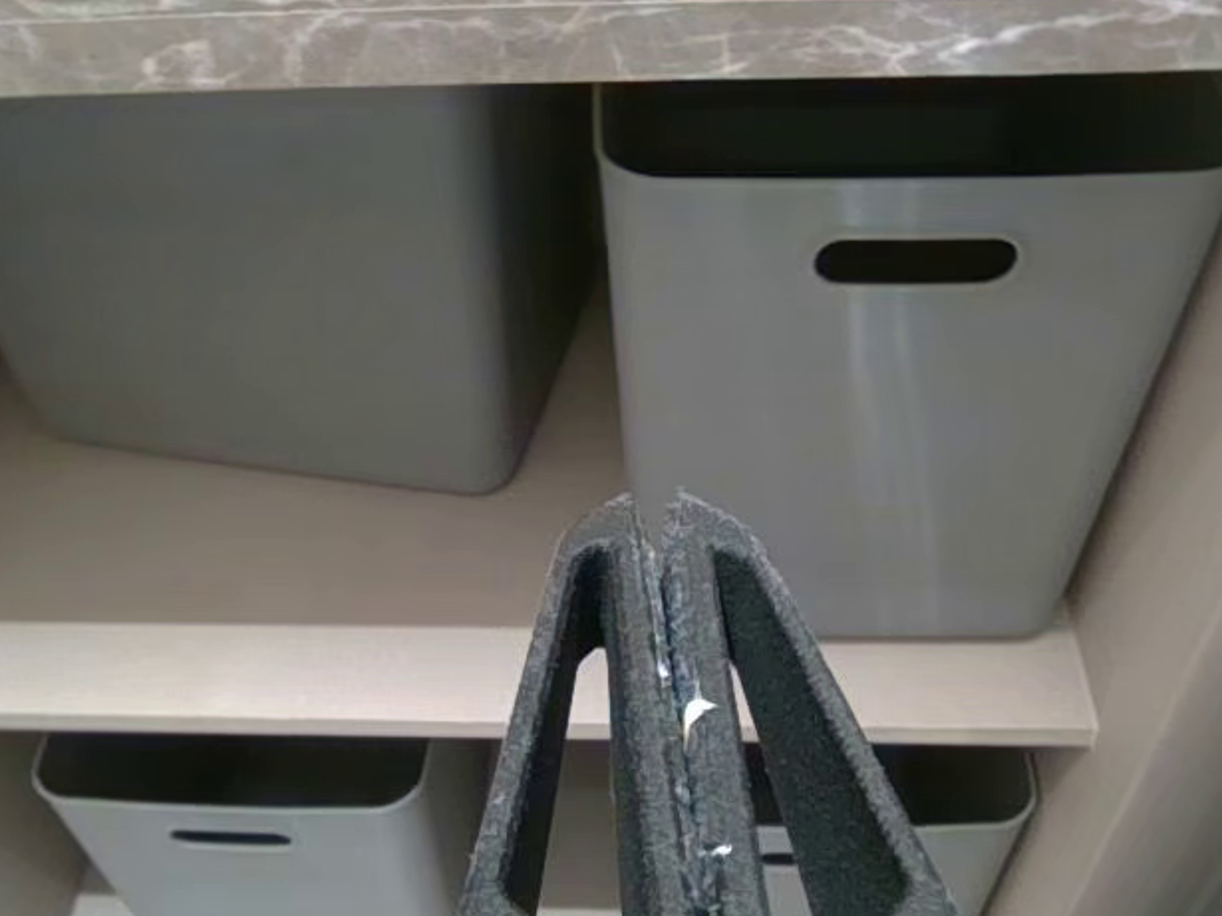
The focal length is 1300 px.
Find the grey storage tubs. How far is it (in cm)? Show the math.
Position in the image: (920, 360)
Endpoints: (620, 364), (1162, 356)
Span in the image = sqrt((1162 - 620)**2 + (364 - 356)**2) = 542 px
True span ~ 23.5 cm
Depth = focal length * true span / span in the image = 1300 * 23.5 / 542 = 56.4 cm
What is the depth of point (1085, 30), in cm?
36.0
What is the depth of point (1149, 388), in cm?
57.7
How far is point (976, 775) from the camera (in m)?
0.84
